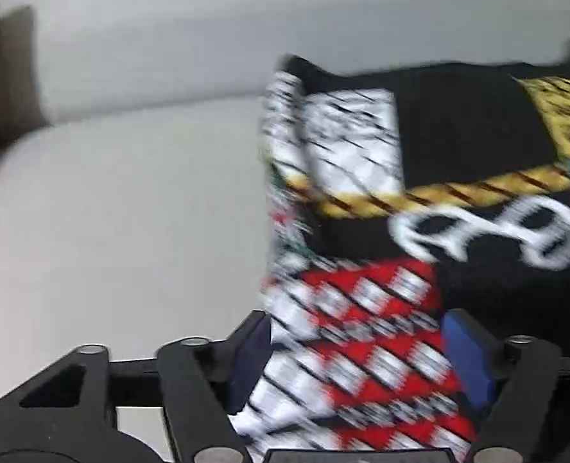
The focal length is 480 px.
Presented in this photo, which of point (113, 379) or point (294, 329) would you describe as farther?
point (294, 329)

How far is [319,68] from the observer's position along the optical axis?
53.3 centimetres

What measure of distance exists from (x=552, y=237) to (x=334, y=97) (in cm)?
26.4

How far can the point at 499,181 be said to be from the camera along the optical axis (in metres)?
0.39

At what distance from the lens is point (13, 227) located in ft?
1.60

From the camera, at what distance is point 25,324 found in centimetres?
39.7

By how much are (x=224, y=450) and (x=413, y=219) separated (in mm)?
345

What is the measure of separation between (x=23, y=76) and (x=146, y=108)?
0.716ft

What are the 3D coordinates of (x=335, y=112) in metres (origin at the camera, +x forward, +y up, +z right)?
(0.475, 0.121, 0.050)

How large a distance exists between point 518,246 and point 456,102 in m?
0.18

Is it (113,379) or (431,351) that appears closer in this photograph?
(113,379)

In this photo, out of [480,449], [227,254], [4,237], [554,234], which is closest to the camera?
[480,449]

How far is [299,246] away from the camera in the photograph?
14.83 inches

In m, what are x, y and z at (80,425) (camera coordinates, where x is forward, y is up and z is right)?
(0.069, -0.032, -0.035)

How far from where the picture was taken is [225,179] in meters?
0.47

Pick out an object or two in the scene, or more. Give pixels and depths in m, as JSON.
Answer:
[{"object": "pale grey sofa", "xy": [134, 203], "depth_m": 0.472}]

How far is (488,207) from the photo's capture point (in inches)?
14.78

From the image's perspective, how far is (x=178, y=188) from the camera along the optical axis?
47.5 cm
